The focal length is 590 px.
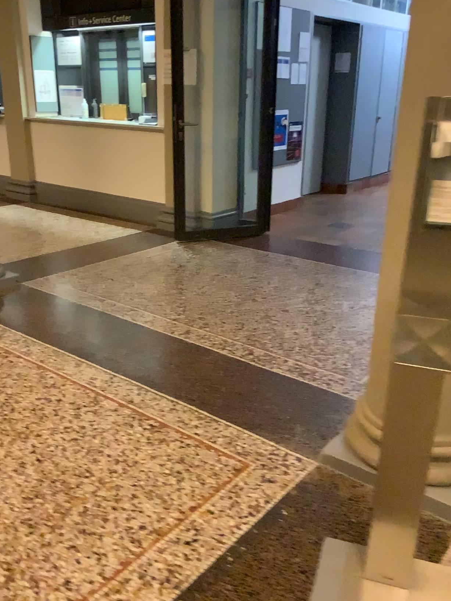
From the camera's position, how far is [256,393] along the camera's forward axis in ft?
9.07

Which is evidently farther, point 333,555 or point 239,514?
point 239,514

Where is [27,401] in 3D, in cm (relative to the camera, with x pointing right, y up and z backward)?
(-89, -46, -264)

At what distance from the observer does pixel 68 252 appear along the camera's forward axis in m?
4.91

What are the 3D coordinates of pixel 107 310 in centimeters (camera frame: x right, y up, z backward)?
(-75, -6, -371)

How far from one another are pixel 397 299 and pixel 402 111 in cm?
67

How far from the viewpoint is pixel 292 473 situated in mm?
2193

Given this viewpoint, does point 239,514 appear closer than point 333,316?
Yes

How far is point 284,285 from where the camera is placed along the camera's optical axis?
424 centimetres

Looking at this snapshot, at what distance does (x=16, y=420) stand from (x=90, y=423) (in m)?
0.32

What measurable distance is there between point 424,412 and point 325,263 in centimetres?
343

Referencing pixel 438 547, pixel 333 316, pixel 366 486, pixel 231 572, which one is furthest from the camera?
pixel 333 316

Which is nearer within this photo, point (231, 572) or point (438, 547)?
point (231, 572)

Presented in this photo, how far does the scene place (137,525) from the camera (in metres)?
1.92

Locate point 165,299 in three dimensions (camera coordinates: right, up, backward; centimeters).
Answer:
(-40, 1, -392)

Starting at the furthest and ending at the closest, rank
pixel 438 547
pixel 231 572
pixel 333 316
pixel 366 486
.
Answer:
pixel 333 316 → pixel 366 486 → pixel 438 547 → pixel 231 572

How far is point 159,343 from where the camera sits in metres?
3.26

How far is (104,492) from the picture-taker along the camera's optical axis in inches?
81.3

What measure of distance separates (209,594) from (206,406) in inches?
40.6

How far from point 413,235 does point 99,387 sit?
182 cm

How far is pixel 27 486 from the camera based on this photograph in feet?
6.82

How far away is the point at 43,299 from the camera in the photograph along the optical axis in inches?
152

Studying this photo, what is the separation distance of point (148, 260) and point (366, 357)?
7.51 ft
